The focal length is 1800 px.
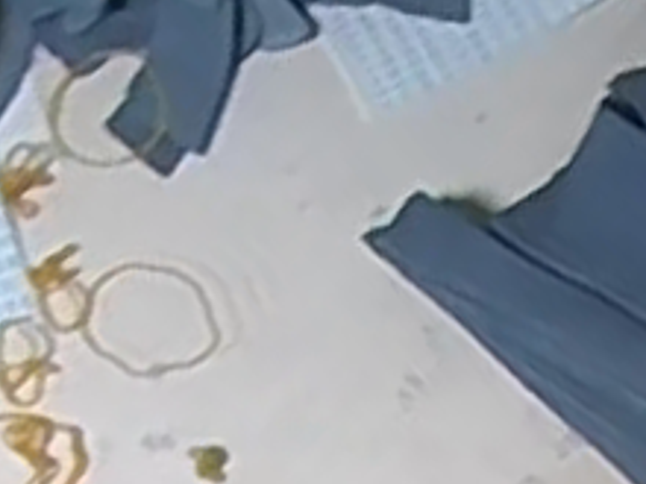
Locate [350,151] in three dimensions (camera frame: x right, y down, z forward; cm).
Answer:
(0.9, -2.9, 59.0)

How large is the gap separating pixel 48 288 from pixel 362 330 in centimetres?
9.9

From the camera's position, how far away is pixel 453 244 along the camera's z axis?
21.22 inches

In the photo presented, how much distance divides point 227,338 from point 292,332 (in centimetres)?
2.0

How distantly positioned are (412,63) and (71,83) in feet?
0.36

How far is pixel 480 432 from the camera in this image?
1.760 ft

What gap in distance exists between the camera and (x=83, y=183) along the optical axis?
0.59 metres

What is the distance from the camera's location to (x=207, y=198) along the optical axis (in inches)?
23.16

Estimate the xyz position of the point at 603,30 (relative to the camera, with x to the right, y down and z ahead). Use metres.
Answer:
(0.092, -0.070, 0.592)

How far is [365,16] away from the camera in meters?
0.61

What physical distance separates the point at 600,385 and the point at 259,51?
6.84 inches

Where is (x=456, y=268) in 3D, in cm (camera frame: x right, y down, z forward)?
(3.9, 0.8, 53.6)

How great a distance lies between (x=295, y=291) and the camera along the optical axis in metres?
0.57

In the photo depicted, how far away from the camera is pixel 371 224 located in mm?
575

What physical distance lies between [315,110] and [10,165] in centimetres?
9.8

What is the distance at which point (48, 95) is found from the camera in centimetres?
61.4

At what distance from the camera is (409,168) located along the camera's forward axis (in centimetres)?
58.4

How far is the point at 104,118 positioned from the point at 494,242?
0.470ft
